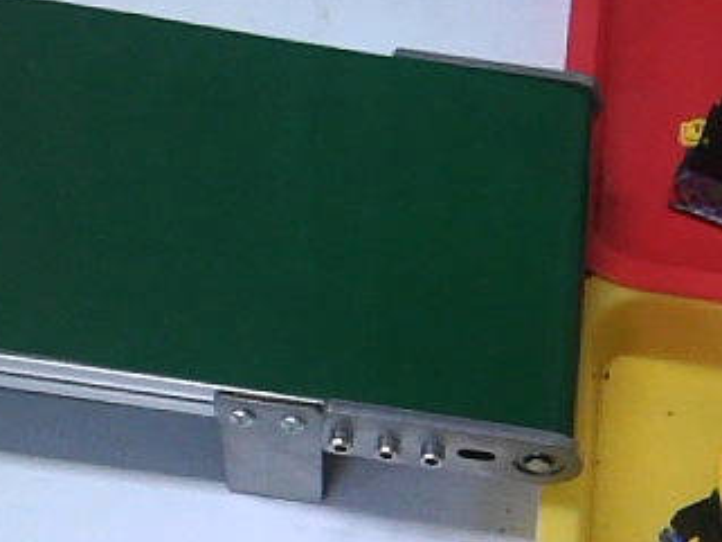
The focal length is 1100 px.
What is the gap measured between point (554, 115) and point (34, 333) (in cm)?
19.5

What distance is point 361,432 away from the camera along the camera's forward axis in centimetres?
33.9

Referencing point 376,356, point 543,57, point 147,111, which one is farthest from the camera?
point 543,57

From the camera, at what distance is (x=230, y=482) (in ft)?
1.274

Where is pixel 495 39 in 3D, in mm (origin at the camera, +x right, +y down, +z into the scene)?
(64, -109, 527)

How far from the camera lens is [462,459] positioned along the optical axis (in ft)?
1.120

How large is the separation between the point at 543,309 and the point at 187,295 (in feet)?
0.374

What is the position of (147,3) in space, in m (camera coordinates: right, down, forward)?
(-0.098, -0.123, 0.531)

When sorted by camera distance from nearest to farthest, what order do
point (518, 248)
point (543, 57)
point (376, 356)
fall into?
1. point (376, 356)
2. point (518, 248)
3. point (543, 57)

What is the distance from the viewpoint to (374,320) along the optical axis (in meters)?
0.353

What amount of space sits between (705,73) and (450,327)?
0.786 ft

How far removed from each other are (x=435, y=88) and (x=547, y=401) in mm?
134

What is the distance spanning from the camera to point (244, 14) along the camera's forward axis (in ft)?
1.737

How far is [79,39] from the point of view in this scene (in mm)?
417

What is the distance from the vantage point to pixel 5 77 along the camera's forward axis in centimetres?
40.5

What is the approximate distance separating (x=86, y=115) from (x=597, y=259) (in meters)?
0.191

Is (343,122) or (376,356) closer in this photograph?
(376,356)

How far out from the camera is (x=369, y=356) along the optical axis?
345 mm

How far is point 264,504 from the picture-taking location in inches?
15.40

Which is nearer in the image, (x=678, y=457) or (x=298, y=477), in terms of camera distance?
(x=298, y=477)

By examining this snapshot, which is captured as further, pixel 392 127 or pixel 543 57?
pixel 543 57

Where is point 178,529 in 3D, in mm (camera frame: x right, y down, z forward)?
(-63, 89, 385)

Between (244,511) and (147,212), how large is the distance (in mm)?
109
